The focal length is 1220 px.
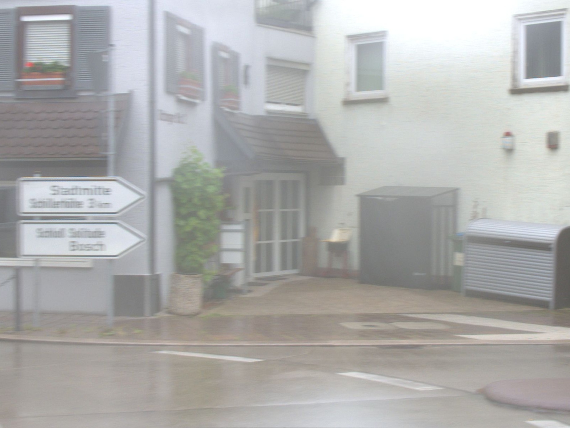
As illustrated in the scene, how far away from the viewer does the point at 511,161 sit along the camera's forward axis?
21991 millimetres

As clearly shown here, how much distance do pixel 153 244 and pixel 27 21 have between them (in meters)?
3.71

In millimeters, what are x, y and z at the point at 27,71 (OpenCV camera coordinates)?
(-3393, -1864, 16043)

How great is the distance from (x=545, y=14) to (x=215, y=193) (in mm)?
6919

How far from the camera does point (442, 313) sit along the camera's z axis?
19.0m

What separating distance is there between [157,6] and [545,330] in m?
7.17

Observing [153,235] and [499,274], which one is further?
[499,274]

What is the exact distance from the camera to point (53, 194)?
16.1 metres

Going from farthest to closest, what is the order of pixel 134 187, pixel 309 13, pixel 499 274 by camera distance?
pixel 309 13
pixel 499 274
pixel 134 187

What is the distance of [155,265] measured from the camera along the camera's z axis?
1763 centimetres

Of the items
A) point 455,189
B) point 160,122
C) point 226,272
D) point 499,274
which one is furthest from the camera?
point 455,189

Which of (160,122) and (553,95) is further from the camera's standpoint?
(553,95)

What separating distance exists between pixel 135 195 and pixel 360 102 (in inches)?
384

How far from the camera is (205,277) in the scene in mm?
17854

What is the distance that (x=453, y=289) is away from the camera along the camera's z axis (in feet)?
72.7

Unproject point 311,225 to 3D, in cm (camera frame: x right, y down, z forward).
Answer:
(55, 24, 2552)

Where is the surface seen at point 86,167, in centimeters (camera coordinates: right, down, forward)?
(-293, -68, 1795)

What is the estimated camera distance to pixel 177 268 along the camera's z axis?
1847 centimetres

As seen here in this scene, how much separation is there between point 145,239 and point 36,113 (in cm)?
307

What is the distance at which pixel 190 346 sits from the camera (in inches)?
600

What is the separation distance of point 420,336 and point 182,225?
4649mm

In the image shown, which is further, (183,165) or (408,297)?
(408,297)

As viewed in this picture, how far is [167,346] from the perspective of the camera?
52.2 ft
